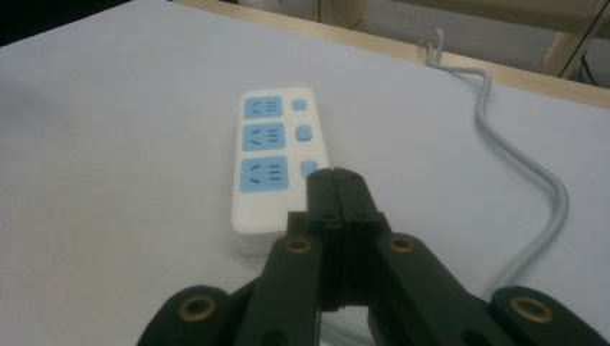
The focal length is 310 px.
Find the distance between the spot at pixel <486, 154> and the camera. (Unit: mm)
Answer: Around 281 mm
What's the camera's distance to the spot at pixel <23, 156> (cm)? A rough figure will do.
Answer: Around 29 cm
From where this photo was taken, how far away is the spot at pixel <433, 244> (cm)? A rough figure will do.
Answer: Around 22 cm
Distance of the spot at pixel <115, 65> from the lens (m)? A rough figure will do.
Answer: Around 0.41 m
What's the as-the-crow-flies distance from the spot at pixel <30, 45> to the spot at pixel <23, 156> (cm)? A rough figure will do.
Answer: Around 27 cm
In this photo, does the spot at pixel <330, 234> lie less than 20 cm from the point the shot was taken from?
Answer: Yes
